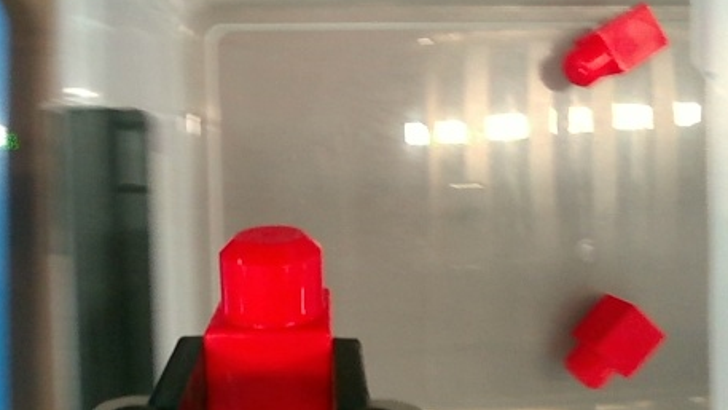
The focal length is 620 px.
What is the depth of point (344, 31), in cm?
39.3
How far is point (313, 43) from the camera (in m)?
0.392
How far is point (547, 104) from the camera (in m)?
0.405
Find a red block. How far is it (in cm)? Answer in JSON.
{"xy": [266, 334], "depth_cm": 14.1}
